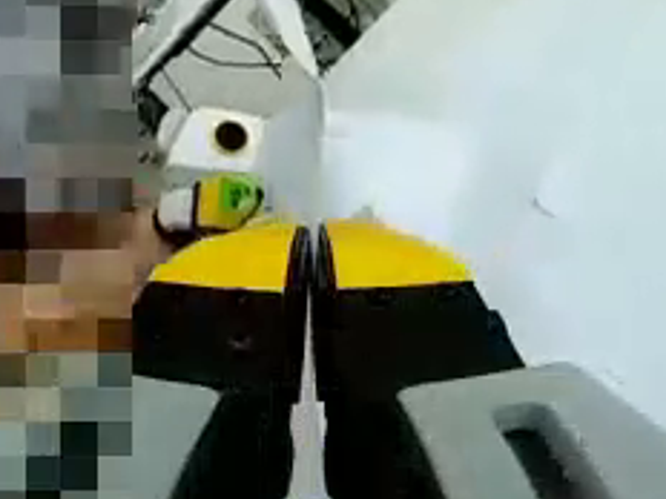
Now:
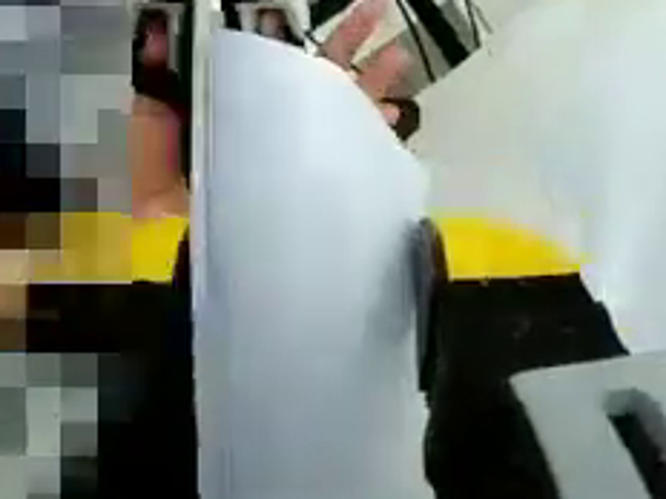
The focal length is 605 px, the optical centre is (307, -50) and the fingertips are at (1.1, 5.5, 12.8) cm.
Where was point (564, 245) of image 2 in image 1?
[454, 252]
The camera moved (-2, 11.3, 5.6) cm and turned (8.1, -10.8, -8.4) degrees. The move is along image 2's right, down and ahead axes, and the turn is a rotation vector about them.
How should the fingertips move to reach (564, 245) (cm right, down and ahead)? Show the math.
In image 1: (454, 252)
Lens distortion: too large to triangulate
Depth by eye ≈ 18.4 cm
Right of the camera ≈ 9.2 cm
Down from the camera ≈ 10.6 cm
Offset = (right, down, depth) - fingertips = (9.2, 10.6, 18.4) - (1.1, 5.5, 12.8) = (8.1, 5.1, 5.6) cm
Would closing now pinch that exact spot? no
